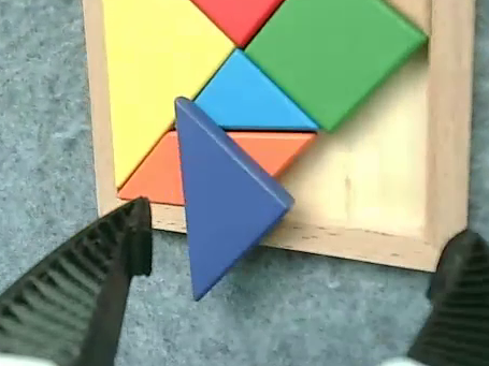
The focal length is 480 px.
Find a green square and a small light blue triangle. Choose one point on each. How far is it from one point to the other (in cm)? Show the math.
Green square: pixel (333, 41), depth ≈ 13.2 cm
Small light blue triangle: pixel (250, 101), depth ≈ 14.6 cm
Gap in the image plane ≈ 2.6 cm
Depth gap = 14.6 − 13.2 = 1.4 cm
Straight-line distance = √(gap in the image plane² + depth gap²) = √(2.6² + 1.4²) = 3.0 cm
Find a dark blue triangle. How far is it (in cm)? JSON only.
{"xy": [221, 198], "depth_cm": 14.4}
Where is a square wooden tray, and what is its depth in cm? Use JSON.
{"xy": [452, 78], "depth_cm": 12.2}
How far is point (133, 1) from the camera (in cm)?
16.1
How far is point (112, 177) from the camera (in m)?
0.176
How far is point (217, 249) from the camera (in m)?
0.147
